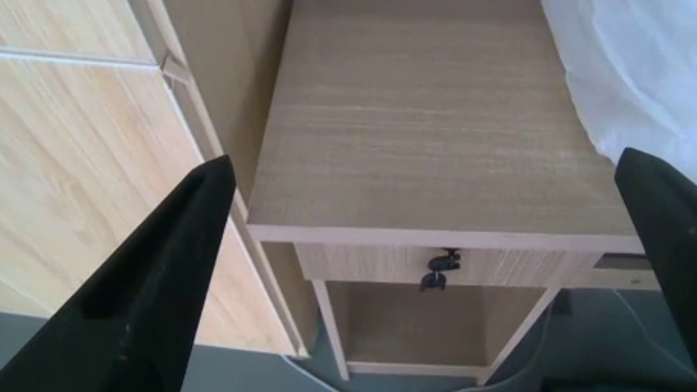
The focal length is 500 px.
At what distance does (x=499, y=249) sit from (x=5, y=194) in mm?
540

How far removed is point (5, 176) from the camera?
545 millimetres

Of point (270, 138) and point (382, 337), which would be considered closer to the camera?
point (270, 138)

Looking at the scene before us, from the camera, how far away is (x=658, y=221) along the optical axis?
106mm

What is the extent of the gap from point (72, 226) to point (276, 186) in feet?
1.097

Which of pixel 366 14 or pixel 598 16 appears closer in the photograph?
pixel 598 16

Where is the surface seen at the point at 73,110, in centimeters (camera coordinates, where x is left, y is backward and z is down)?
(22.4, -42.5, -7.0)

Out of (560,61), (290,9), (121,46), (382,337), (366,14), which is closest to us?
(121,46)

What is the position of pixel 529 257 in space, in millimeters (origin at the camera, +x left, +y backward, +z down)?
(-173, -472, 59)

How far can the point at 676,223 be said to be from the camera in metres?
0.099

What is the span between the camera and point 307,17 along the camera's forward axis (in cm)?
56.0

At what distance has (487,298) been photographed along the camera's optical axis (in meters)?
0.927

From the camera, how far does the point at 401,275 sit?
0.502 meters

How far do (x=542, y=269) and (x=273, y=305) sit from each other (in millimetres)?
421

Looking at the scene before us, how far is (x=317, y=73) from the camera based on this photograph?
0.510 m

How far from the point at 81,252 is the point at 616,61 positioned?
67.2 centimetres

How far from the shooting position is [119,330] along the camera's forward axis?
0.266 ft

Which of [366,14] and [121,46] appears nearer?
[121,46]

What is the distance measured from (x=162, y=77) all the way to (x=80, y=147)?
151mm

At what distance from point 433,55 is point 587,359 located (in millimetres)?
819

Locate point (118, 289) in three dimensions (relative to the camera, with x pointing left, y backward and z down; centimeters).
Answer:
(4.0, -9.1, 1.6)

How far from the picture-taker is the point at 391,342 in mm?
952

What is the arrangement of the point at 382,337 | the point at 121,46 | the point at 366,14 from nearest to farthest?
the point at 121,46 < the point at 366,14 < the point at 382,337
